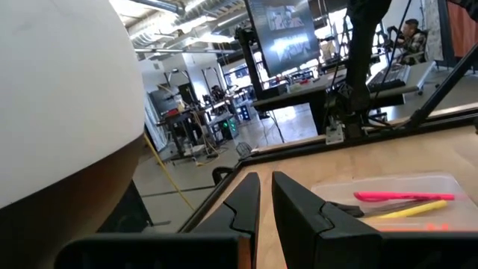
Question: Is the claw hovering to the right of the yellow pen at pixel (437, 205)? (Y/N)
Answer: N.

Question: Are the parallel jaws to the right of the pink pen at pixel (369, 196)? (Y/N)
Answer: N.

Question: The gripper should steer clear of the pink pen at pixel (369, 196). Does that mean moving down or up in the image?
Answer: Up.

